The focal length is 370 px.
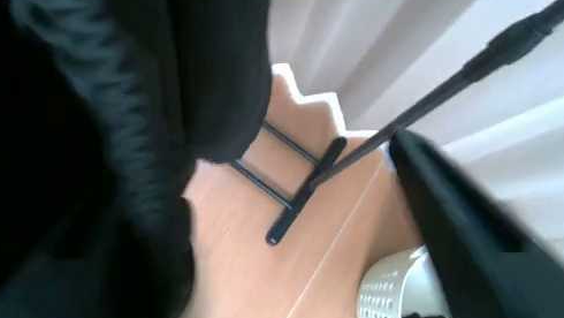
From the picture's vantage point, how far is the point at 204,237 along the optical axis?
1094 millimetres

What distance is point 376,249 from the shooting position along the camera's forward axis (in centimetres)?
117.9

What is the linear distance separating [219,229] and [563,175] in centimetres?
84.7

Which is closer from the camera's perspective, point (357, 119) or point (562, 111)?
point (562, 111)

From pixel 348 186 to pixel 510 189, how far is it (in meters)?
0.429

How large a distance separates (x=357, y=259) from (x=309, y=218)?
0.191 meters

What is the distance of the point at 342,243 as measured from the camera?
116.5cm

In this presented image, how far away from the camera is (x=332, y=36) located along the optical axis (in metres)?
0.914

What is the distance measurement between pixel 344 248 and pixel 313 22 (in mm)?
662

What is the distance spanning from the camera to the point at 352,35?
36.04 inches

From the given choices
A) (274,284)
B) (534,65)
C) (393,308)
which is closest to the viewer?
(534,65)

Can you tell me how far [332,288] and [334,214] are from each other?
8.61 inches

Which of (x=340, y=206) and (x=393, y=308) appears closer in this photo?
(x=393, y=308)

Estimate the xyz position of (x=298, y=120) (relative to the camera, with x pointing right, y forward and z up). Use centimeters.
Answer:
(5.4, 124.3, 12.7)

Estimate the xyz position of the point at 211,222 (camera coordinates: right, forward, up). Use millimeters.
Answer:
(-212, 1109, -192)

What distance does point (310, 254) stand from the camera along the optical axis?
113.9cm

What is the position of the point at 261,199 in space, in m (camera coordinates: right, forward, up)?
(-0.062, 1.154, -0.126)

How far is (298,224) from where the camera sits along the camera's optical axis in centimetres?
115.5

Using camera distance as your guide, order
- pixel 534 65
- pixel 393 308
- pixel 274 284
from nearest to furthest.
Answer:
pixel 534 65 < pixel 393 308 < pixel 274 284

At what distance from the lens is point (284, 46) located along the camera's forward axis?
1.120m

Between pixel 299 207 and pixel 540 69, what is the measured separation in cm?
66.6

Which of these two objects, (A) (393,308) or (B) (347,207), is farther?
(B) (347,207)

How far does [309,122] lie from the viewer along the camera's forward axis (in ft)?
4.089
